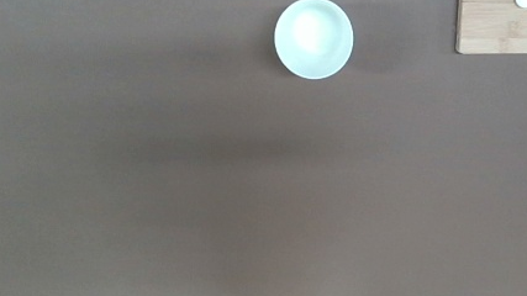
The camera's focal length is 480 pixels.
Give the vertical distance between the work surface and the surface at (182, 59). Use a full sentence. Measured up from the work surface, the surface at (182, 59) is at 0.0 inches.
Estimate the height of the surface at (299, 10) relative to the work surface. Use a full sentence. Relative to the work surface, the height of the surface at (299, 10) is 2.8 inches.
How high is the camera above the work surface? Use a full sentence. The camera is 21.5 inches above the work surface.
